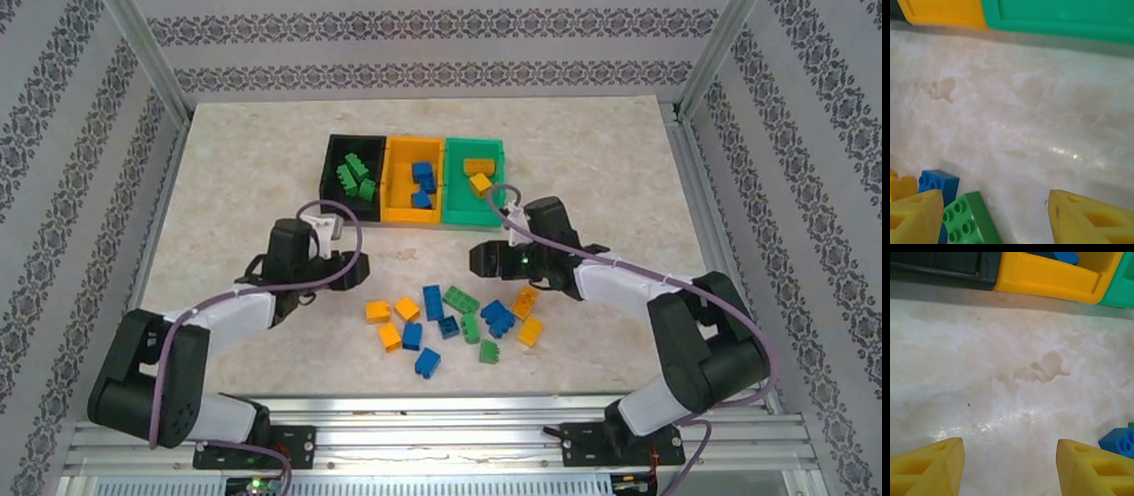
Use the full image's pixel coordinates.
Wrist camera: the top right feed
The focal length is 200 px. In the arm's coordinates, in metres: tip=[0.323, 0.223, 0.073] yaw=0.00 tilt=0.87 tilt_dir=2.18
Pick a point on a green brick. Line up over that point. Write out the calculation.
Green brick: at (970, 219)
Spot straight below the gripper: (1044, 188)
Gap right in the image: about -0.053 m
Gap up in the image: about -0.023 m
Image right, in the arm's axes = (cos(yaw), sin(yaw)) = (cos(0.00), sin(0.00)) = (1.000, 0.000)
Image up, in the arm's axes = (-sin(yaw), cos(yaw)) = (0.000, 1.000)
Move = gap right * image right + gap up * image up = -0.053 * (1.000, 0.000) + (-0.023) * (0.000, 1.000) = (-0.053, -0.023) m
Goal = tip + move = (0.323, 0.223) + (-0.053, -0.023) = (0.270, 0.200) m
Distance to move = sqrt((-0.053)^2 + (-0.023)^2) = 0.058 m
Lined up already (within 0.02 m)? 0.058 >= 0.02, so no
